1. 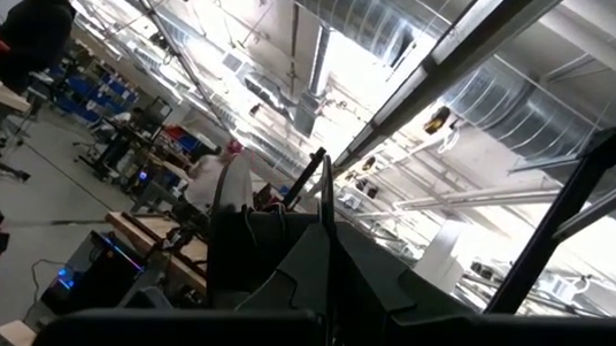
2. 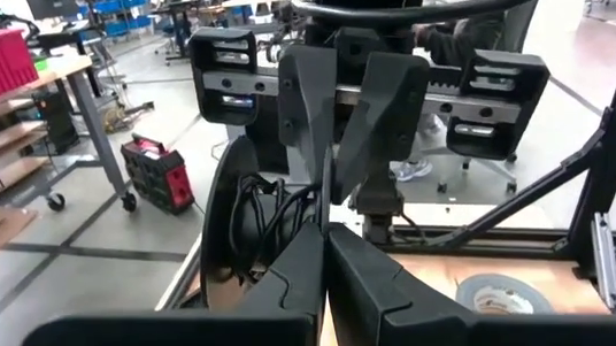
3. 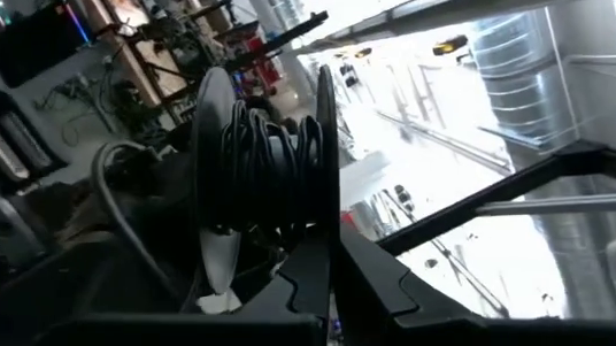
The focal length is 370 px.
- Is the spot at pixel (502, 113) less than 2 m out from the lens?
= No.
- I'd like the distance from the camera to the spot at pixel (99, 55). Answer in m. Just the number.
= 1.97
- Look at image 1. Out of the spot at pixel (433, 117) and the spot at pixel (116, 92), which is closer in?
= spot at pixel (433, 117)
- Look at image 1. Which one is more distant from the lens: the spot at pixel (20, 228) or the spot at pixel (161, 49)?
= spot at pixel (161, 49)
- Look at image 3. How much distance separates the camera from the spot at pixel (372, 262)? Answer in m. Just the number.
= 0.08
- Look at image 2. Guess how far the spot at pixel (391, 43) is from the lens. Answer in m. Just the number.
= 0.19
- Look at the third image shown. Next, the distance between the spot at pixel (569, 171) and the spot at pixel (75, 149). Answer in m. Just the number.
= 2.64
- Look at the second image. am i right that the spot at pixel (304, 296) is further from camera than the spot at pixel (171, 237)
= No.
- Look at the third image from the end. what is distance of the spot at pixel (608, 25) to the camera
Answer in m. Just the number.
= 1.87
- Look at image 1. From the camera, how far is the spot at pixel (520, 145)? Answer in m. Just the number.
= 2.63
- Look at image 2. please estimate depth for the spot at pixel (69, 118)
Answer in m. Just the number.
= 3.27
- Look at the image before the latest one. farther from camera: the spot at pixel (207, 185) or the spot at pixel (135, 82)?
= spot at pixel (135, 82)
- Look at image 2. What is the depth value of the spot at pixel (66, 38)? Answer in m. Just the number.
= 3.35
